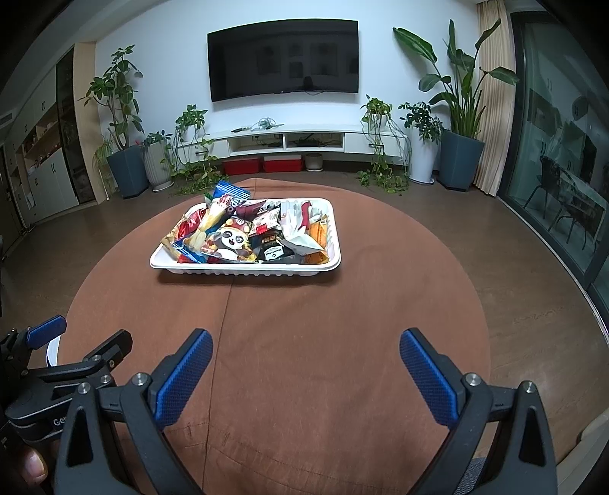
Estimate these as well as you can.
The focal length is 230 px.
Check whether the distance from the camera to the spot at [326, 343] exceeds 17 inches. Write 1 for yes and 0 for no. 0
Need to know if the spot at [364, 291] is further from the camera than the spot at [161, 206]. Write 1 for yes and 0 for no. 0
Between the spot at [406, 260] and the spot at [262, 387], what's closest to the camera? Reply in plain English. Of the spot at [262, 387] and the spot at [406, 260], the one nearer the lens is the spot at [262, 387].
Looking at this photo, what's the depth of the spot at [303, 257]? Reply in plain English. The camera sees the spot at [303, 257] at a depth of 12.8 inches.
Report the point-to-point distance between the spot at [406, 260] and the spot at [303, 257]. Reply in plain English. The spot at [406, 260] and the spot at [303, 257] sit about 6.6 inches from each other.
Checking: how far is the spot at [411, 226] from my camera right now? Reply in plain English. From the lens, the spot at [411, 226] is about 16.8 inches away.
